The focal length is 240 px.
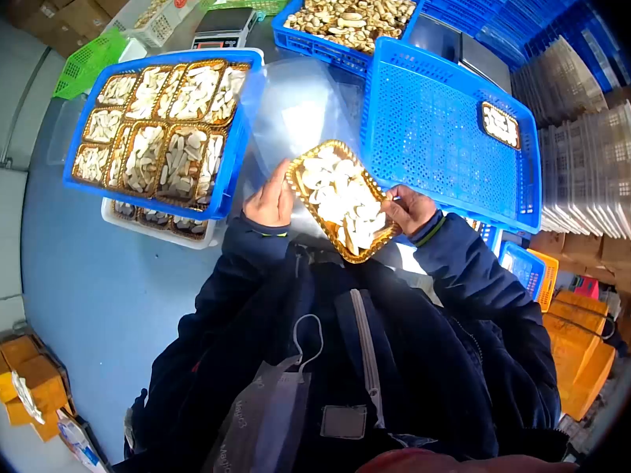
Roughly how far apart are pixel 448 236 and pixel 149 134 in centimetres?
64.1

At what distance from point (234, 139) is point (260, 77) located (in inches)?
7.18

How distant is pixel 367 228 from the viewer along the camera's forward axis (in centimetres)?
38.4

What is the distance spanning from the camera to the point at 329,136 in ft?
2.08

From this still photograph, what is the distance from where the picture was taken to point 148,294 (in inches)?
44.90

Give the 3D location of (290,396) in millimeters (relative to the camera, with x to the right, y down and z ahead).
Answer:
(-16, 123, 156)

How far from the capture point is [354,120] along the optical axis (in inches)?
25.31

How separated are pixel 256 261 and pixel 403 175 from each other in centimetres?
40.9

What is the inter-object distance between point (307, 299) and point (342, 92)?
0.61 metres

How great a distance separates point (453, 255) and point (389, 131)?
37.8 centimetres

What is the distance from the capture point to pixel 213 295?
13.59 inches

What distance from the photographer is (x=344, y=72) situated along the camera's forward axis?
0.63 metres

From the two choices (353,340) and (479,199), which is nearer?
(353,340)

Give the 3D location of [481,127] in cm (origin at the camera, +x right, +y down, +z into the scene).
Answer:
(52.5, -32.8, 56.9)

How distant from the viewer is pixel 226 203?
1.701 feet

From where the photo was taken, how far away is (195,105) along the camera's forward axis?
44.3 cm

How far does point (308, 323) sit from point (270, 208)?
7.10 inches

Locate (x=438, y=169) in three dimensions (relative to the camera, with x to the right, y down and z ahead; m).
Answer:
(0.327, -0.172, 0.563)

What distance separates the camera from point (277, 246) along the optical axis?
368mm
